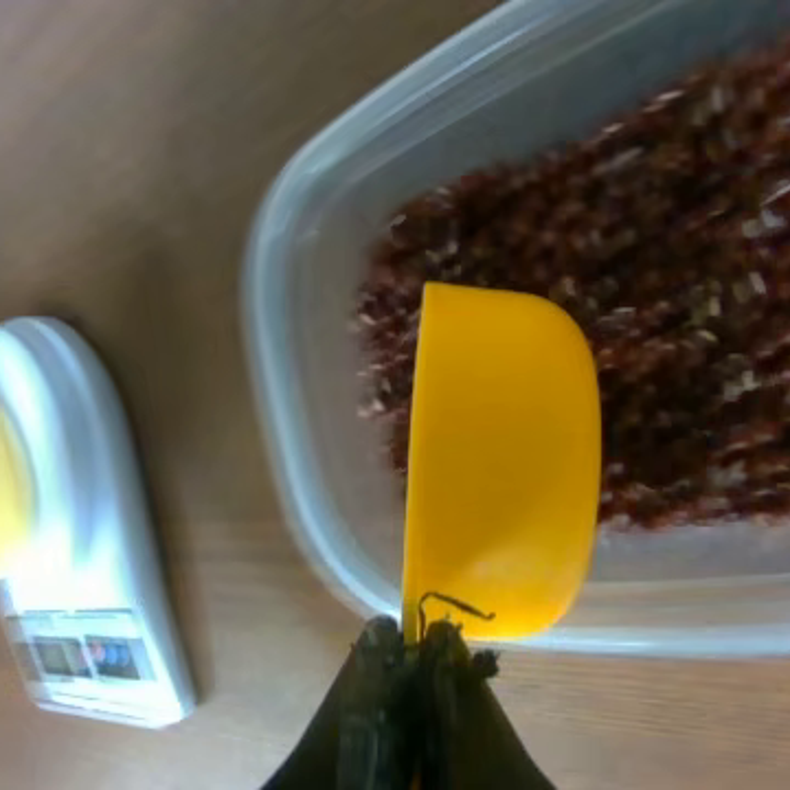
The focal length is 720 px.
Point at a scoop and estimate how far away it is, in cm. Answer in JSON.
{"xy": [505, 402], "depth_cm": 11.9}
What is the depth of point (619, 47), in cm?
13.3
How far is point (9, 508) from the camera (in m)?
0.33
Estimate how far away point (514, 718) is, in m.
0.23
